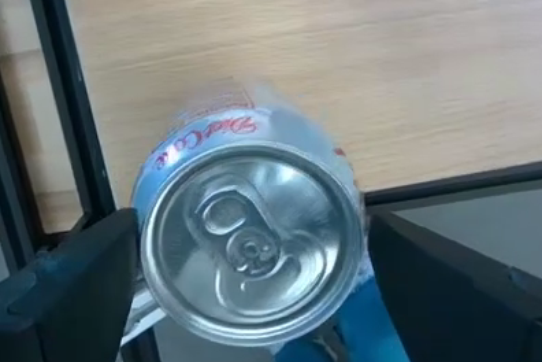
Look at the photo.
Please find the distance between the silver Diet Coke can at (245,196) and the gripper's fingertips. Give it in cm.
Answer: 1.1 cm
